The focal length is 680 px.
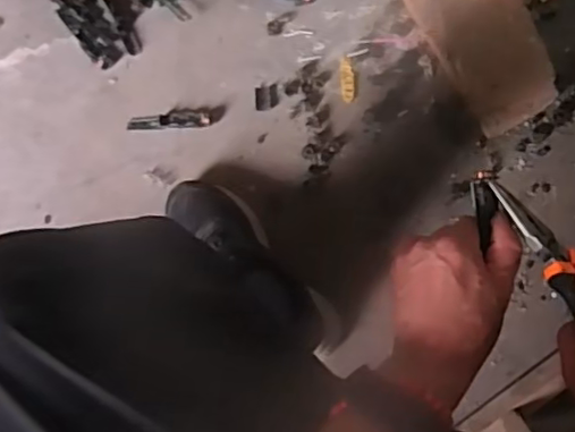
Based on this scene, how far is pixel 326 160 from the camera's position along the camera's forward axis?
32.79 inches

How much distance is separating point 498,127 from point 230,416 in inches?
17.30

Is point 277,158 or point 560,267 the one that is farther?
point 277,158

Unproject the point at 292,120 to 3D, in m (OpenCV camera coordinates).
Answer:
(0.010, -0.117, 0.843)

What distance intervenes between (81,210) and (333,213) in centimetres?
29.5

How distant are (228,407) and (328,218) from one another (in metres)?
0.277

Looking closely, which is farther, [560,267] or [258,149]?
[258,149]

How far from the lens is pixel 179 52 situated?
884mm

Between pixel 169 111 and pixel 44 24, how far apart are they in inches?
7.46

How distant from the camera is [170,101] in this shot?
88.6cm

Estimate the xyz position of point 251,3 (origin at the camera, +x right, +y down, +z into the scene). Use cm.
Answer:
(-4.1, -26.8, 87.0)

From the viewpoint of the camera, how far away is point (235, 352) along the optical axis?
658 millimetres

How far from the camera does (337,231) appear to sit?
2.766 feet

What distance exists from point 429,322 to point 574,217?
441mm

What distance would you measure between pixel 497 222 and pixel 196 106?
523 mm

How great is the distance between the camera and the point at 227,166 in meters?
0.851

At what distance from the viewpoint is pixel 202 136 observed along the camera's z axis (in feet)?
2.816

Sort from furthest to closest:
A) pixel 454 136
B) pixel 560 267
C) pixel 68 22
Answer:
pixel 68 22 → pixel 454 136 → pixel 560 267

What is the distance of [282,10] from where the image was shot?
2.839ft

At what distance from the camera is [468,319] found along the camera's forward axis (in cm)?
39.9

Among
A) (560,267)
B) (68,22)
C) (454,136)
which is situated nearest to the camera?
(560,267)

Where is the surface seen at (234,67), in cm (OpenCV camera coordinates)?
(-6.0, -18.6, 87.0)

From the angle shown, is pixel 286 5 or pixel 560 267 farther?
pixel 286 5
